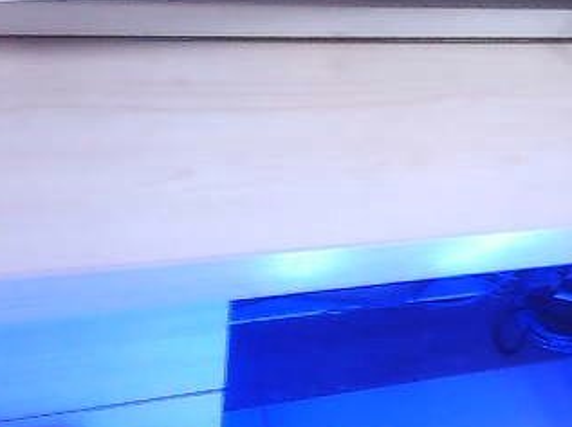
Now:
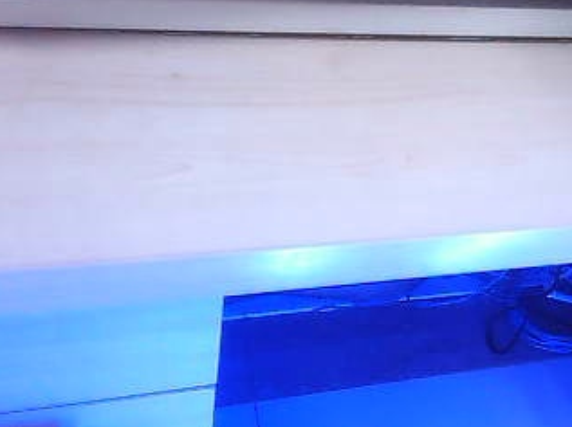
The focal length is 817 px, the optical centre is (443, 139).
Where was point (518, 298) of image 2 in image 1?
[526, 298]
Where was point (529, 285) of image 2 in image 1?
[536, 286]
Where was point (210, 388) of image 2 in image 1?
[218, 392]
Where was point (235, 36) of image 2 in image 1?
[239, 41]
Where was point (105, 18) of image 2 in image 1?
[109, 25]
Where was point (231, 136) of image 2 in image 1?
[236, 141]
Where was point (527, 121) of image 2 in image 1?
[532, 123]
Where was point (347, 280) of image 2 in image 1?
[353, 284]
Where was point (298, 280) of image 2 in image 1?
[304, 284]
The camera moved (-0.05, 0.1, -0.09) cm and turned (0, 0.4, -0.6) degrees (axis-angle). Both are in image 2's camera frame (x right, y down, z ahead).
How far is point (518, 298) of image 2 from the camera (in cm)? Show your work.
Match in image 1: (526, 298)
Lens distortion: small
Corrected for the turn = (526, 298) rotated by (0, -0.4, 0.6) degrees = (519, 299)
Disparity in x = 519 - 518 = 1 px, too small to triangulate
Depth by eye ≈ 139.5 cm
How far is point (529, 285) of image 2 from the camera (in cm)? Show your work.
Match in image 1: (536, 286)
Lens distortion: small
Corrected for the turn = (536, 286) rotated by (0, -0.4, 0.6) degrees = (529, 287)
Disparity in y = 287 - 285 = 2 px, too small to triangulate
Depth by eye ≈ 138.5 cm
